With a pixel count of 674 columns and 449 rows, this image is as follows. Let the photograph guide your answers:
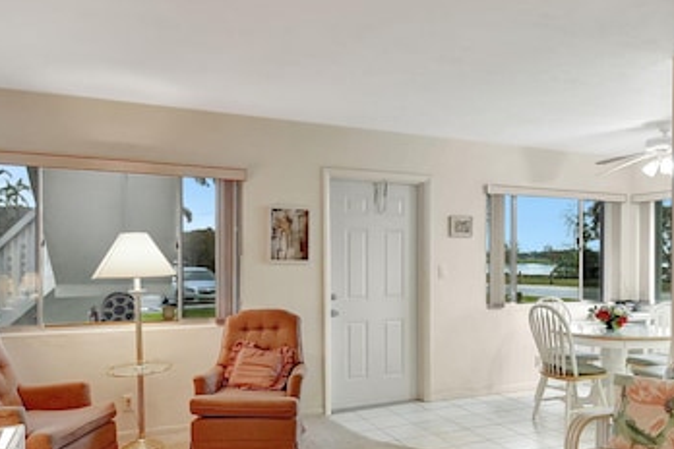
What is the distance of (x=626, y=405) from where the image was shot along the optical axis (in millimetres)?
2522

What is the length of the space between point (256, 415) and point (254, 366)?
482 mm

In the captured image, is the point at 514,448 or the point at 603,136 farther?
the point at 603,136

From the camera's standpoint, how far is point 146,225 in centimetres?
482

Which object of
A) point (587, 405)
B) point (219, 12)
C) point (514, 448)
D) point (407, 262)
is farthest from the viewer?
point (407, 262)

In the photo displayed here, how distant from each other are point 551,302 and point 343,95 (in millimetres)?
2798

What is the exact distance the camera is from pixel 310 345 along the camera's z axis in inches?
194

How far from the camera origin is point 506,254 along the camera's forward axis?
5848mm

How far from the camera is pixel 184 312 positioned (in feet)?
15.6

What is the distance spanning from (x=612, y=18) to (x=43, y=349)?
3.99 m

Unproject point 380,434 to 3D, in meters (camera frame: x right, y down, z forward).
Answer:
(0.34, 1.57, 4.37)

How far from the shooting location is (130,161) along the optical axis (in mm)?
4379

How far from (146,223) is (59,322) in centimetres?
95

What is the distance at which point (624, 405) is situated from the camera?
253cm

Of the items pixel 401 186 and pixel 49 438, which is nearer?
pixel 49 438

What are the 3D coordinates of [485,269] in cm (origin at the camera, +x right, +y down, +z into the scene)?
(145, 45, 564)

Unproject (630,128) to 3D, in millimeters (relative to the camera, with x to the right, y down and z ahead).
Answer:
(2519, -817, 4911)

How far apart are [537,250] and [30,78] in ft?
15.3

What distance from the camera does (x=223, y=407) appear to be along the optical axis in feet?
11.8

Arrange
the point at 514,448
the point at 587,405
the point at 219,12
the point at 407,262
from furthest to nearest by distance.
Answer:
the point at 407,262
the point at 587,405
the point at 514,448
the point at 219,12

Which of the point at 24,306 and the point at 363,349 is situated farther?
the point at 363,349

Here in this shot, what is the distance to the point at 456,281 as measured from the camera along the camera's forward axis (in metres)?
5.50

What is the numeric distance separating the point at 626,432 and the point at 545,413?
252cm
